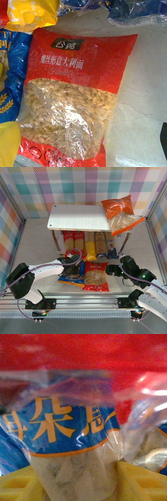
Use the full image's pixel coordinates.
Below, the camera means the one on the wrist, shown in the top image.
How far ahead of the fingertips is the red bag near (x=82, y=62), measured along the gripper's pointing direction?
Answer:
About 128 millimetres.
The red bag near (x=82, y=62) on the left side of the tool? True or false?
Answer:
True.
